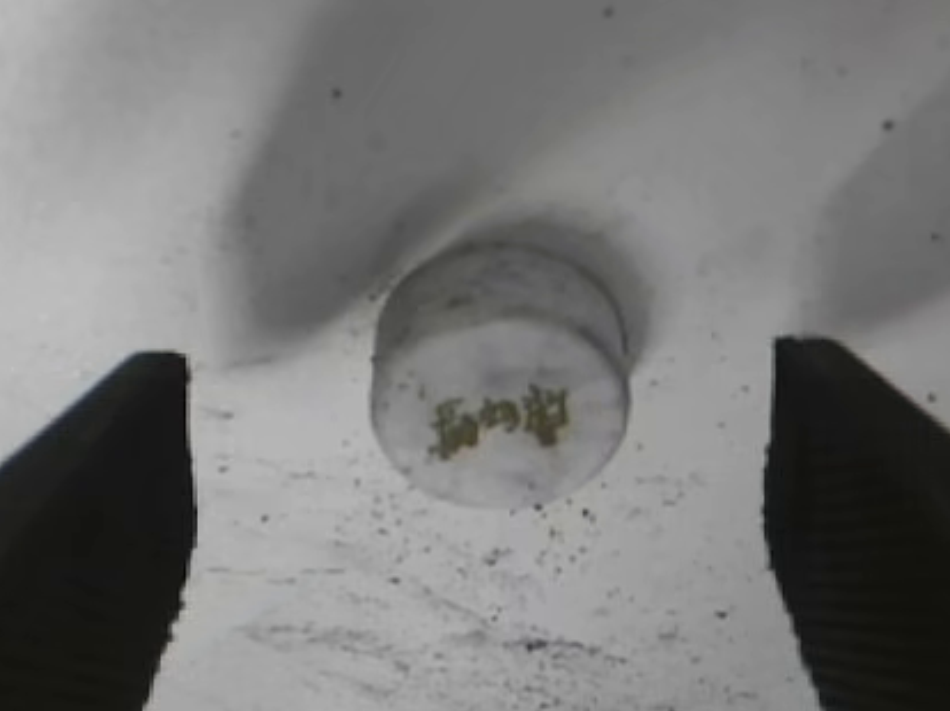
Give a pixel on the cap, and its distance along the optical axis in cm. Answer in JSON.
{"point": [499, 374], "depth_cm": 11.8}
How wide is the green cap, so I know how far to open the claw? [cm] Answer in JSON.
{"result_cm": null}
